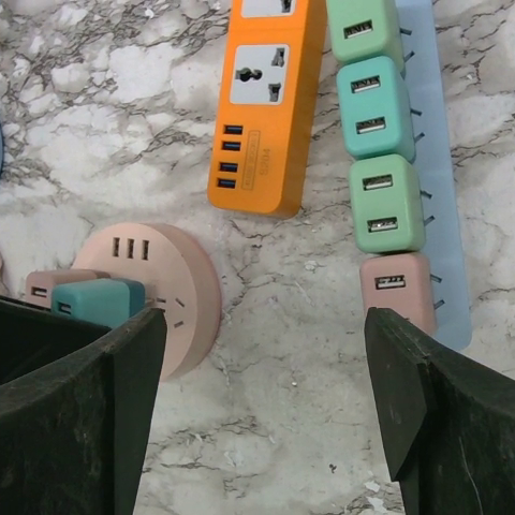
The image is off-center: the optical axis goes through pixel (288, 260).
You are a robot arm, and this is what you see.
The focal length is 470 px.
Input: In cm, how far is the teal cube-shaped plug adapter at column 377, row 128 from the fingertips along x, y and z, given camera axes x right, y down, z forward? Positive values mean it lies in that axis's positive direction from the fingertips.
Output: (4.5, -7.4, 4.8)
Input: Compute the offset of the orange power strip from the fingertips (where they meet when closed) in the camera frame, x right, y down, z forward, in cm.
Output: (0.0, -14.6, 11.0)
